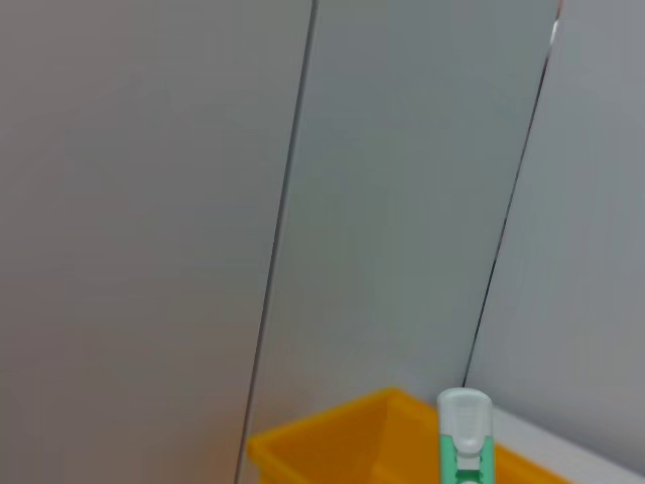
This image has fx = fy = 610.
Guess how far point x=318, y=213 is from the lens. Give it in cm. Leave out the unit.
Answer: 40.9
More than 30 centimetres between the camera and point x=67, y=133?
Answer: No
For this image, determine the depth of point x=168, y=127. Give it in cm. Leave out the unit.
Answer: 29.7
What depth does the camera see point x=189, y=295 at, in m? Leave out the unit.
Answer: 0.340
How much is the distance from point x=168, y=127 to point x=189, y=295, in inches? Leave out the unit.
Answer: 3.7
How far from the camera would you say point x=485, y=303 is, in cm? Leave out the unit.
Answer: 72.2
